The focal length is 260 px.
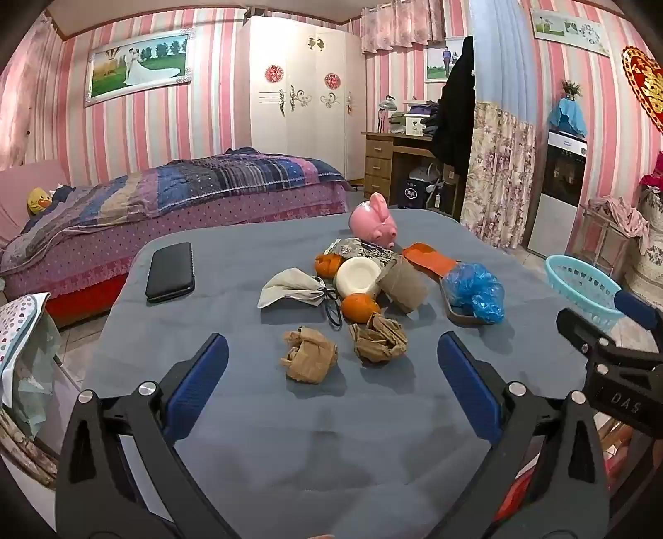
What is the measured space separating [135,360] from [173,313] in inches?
3.45

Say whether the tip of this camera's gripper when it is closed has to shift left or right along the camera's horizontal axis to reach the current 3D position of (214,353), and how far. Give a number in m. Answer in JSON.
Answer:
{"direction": "left", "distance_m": 0.049}

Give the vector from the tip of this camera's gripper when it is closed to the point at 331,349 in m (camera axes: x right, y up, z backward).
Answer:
(0.000, -0.041, -0.088)

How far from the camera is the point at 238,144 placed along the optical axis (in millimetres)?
2681

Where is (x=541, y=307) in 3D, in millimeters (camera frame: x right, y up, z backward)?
(326, -68, -294)

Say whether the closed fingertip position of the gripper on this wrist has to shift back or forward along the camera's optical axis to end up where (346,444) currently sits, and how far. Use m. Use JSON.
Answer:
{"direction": "forward", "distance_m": 0.032}

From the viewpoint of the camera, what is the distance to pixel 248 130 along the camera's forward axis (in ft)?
7.689

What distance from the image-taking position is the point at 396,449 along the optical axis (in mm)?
156

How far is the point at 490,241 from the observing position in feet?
4.391

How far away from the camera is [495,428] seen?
51 millimetres

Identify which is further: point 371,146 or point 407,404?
point 371,146

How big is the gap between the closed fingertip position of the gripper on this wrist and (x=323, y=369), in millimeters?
100

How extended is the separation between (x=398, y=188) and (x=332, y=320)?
241.7 centimetres

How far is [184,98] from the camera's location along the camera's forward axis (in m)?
2.111

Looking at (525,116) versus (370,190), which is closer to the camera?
(525,116)

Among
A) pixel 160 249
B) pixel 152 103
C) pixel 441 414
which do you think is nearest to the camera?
pixel 441 414

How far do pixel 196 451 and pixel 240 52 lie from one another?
3409mm

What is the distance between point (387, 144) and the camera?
90.52 inches

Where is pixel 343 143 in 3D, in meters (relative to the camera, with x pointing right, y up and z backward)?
(0.155, 1.505, -2.955)

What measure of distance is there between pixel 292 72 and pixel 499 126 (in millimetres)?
2243

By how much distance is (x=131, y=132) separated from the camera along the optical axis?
190.2cm

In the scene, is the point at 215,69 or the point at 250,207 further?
the point at 215,69

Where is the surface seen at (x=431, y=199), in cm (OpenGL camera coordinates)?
(92.5, 59.6, -218.8)

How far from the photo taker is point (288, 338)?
235mm

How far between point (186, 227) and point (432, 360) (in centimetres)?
112.8

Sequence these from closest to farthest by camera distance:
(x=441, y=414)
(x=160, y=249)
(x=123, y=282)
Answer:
(x=441, y=414), (x=160, y=249), (x=123, y=282)

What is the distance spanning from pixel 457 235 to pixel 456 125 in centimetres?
146.3
